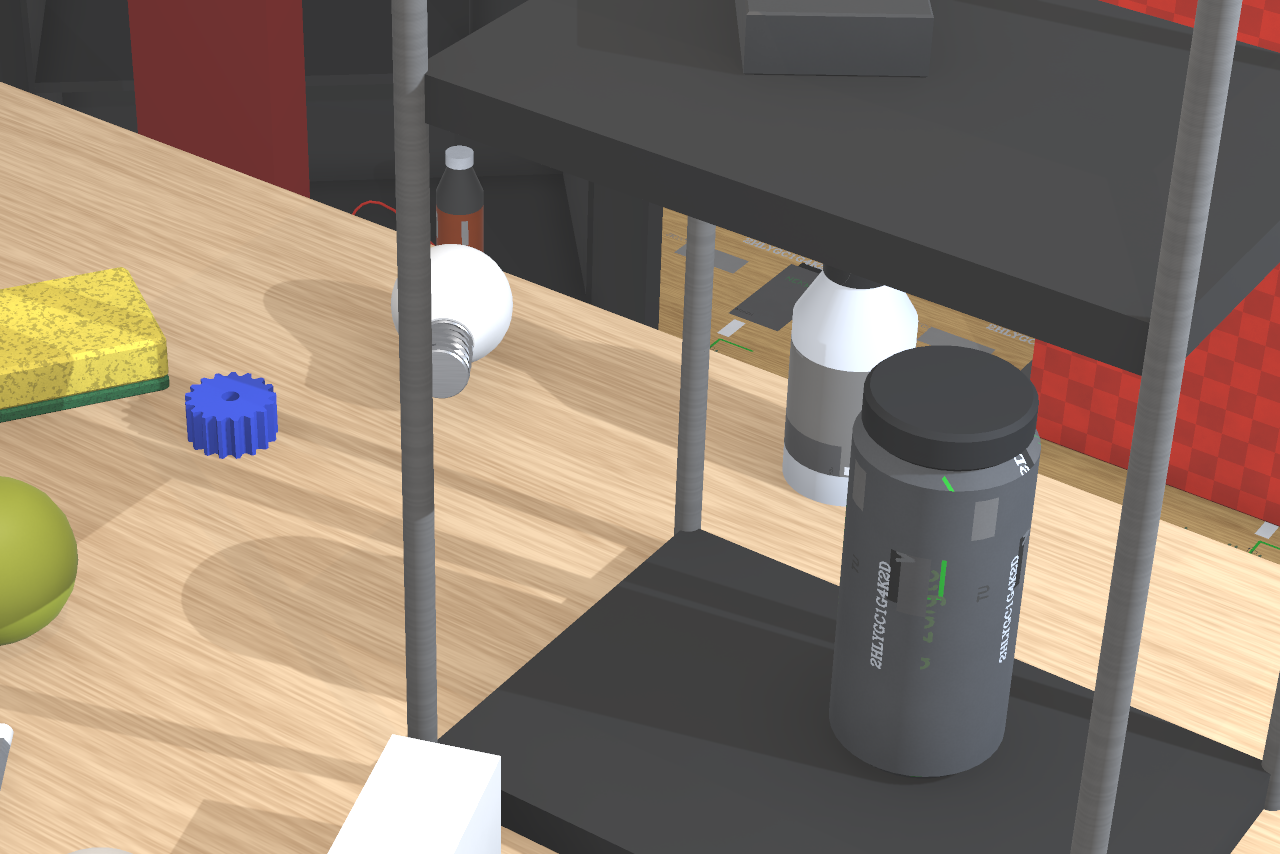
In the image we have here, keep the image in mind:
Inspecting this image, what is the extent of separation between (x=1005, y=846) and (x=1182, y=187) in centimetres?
33.8

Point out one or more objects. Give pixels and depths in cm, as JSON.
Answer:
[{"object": "bulb", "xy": [463, 313], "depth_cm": 124.6}, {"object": "jar", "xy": [934, 560], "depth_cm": 97.0}]

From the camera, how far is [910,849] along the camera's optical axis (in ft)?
3.281

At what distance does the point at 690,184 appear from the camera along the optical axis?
2.756ft

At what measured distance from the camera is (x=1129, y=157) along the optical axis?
33.41 inches

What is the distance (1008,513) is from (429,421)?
0.198 metres

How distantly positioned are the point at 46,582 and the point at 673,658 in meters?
0.240

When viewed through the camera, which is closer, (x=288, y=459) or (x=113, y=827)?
(x=113, y=827)

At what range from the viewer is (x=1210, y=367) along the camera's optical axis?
9.003ft

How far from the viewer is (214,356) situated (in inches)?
50.63

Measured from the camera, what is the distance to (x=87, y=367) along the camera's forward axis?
1.238m

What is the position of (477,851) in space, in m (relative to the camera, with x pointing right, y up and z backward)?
(-0.056, -0.146, -0.979)

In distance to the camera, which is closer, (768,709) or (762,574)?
(768,709)

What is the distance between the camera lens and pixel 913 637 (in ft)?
3.248

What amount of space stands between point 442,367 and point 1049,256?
47.2cm

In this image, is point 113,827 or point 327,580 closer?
point 113,827

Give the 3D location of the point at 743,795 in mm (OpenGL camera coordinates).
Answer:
(37, -132, -1021)

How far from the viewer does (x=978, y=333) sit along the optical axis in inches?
120.94
